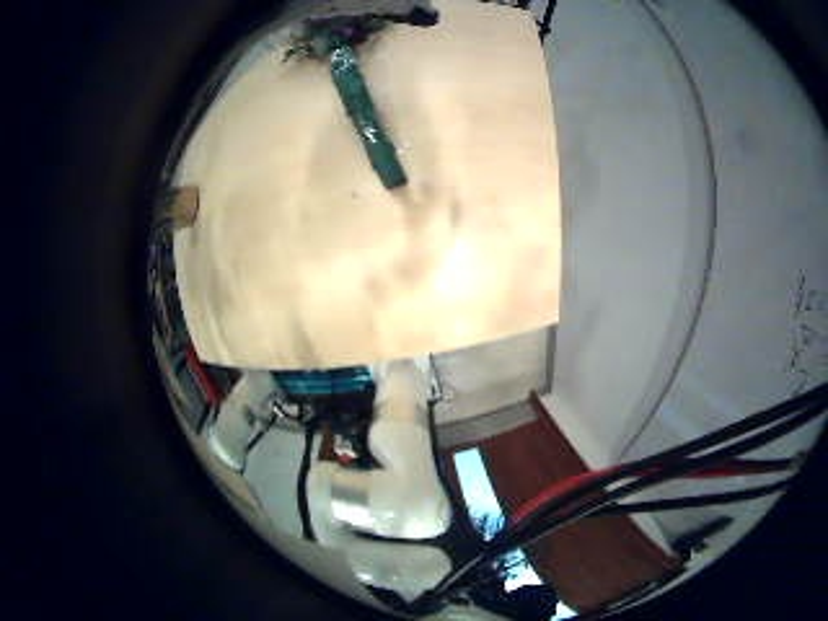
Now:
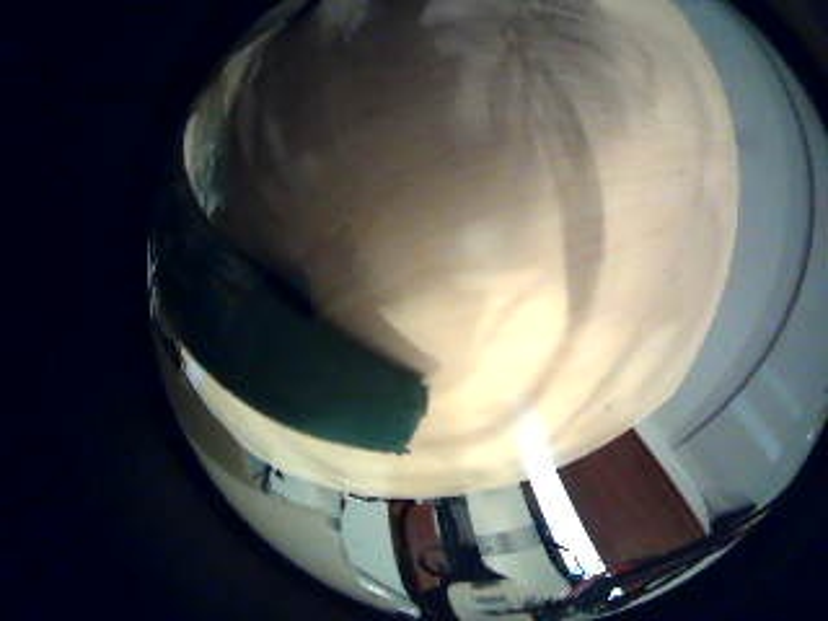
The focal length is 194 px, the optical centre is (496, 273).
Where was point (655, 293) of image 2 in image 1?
[480, 184]
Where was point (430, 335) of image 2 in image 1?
[415, 168]
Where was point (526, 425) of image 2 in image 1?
[429, 225]
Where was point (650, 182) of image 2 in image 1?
[473, 151]
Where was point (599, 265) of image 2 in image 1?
[454, 165]
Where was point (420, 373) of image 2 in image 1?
[408, 178]
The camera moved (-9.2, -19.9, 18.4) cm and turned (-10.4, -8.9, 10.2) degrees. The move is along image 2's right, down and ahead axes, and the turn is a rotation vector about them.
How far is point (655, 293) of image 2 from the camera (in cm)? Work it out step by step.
In image 1: (480, 184)
Lens distortion: too large to triangulate
Estimated depth: about 8.0 cm
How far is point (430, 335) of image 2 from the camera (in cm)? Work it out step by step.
In image 1: (415, 168)
Lens distortion: too large to triangulate
Estimated depth: about 5.6 cm
